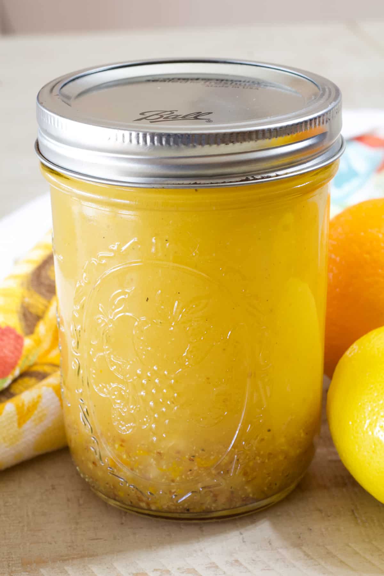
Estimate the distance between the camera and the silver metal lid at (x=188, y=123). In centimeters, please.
29.5 centimeters

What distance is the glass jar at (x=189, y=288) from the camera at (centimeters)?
30.0 centimeters

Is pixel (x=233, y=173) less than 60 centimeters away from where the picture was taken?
yes

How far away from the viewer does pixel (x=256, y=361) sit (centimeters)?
31.4 centimeters

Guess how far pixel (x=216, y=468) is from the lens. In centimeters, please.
32.3 centimeters

